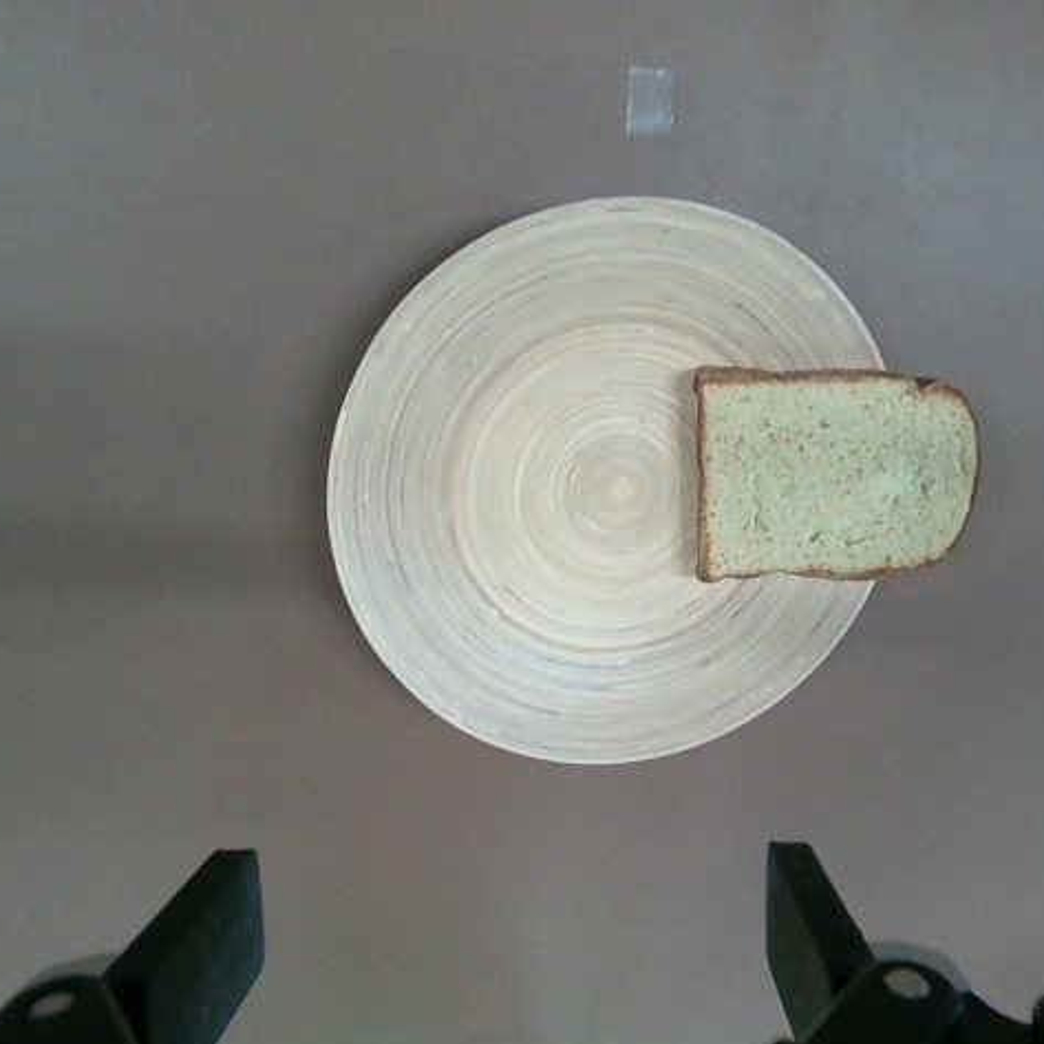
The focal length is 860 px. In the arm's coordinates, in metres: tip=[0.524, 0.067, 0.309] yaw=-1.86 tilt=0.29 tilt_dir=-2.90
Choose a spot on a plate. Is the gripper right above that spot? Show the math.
Plate: pixel (513, 491)
Spot straight below the gripper: (464, 469)
Error right in the picture ≈ 0.025 m
Error up in the picture ≈ -0.014 m
Picture right, in the arm's axes = (cos(yaw), sin(yaw)) = (cos(-1.86), sin(-1.86)) = (-0.285, -0.958)
Picture up, in the arm's axes = (-sin(yaw), cos(yaw)) = (0.958, -0.285)
Move = error right × picture right + error up × picture up = 0.025 × (-0.285, -0.958) + (-0.014) × (0.958, -0.285) = (-0.021, -0.020) m
Target = tip + move = (0.524, 0.067) + (-0.021, -0.020) = (0.503, 0.047) m
Distance to move = √((-0.021)² + (-0.020)²) = 0.029 m
Lined up (within 0.02 m)? 0.029 ≥ 0.02, so no
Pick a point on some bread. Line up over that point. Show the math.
Bread: pixel (837, 475)
Spot straight below the gripper: (464, 469)
Error right in the picture ≈ 0.192 m
Error up in the picture ≈ -0.006 m
Picture right, in the arm's axes = (cos(yaw), sin(yaw)) = (cos(-1.86), sin(-1.86)) = (-0.285, -0.958)
Picture up, in the arm's axes = (-sin(yaw), cos(yaw)) = (0.958, -0.285)
Move = error right × picture right + error up × picture up = 0.192 × (-0.285, -0.958) + (-0.006) × (0.958, -0.285) = (-0.060, -0.182) m
Target = tip + move = (0.524, 0.067) + (-0.060, -0.182) = (0.464, -0.115) m
Distance to move = √((-0.060)² + (-0.182)²) = 0.192 m
Lined up already (within 0.02 m)? 0.192 ≥ 0.02, so no
